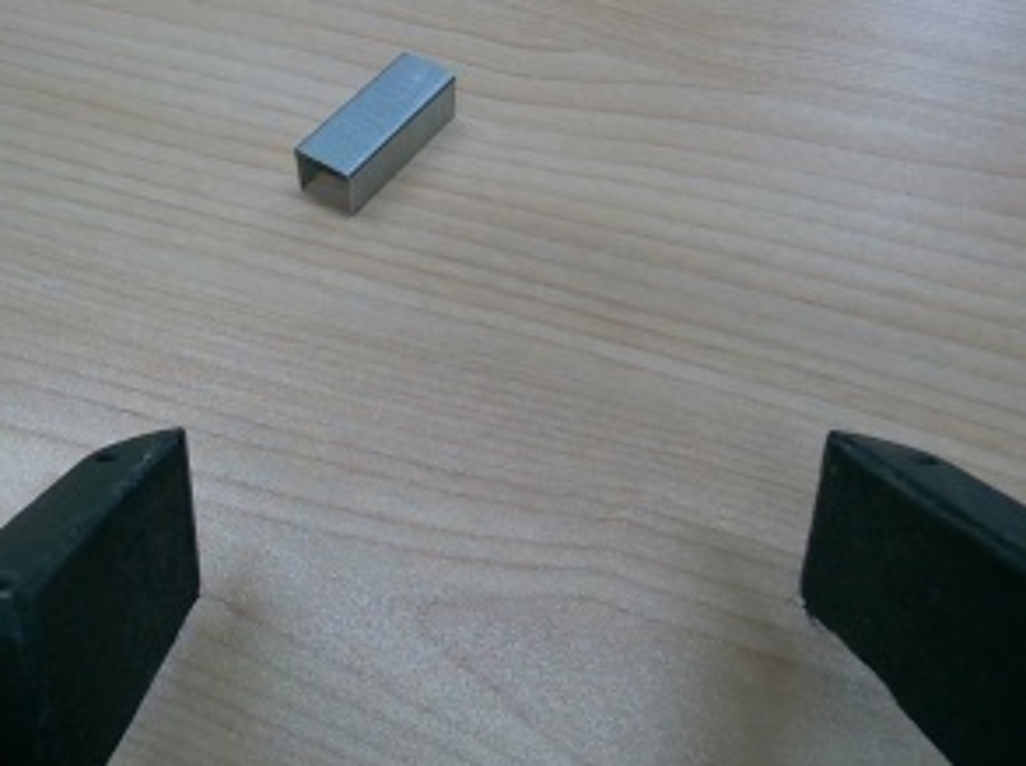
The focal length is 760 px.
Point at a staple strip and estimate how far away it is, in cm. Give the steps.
Location: (376, 134)
Opposite edges: (309, 196), (440, 65)
Size in pixels = sqrt((440 - 309)^2 + (196 - 65)^2) = 185 px
Physical size: about 3.7 cm
Depth = focal length * physical size / size in pixels = 760 * 3.7 / 185 = 15.2 cm
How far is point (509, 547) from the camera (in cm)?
11.1
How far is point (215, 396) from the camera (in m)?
0.123
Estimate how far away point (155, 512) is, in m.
0.075
